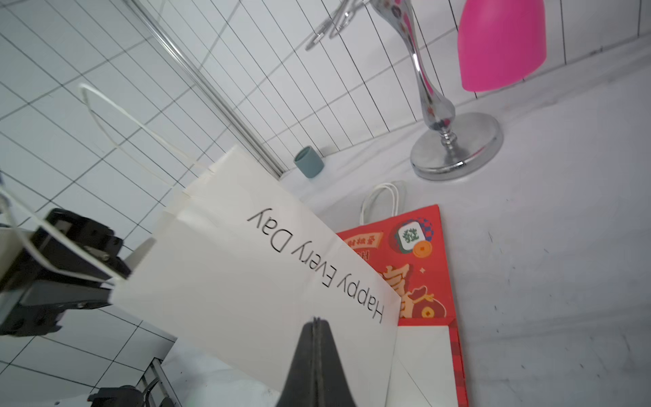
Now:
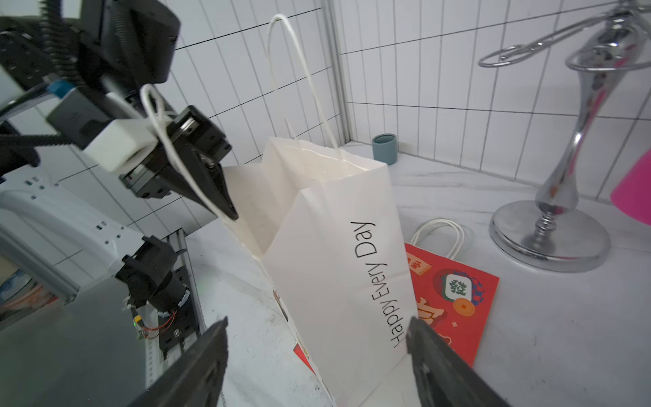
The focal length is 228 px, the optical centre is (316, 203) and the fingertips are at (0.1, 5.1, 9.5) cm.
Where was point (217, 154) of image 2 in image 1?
[108, 249]
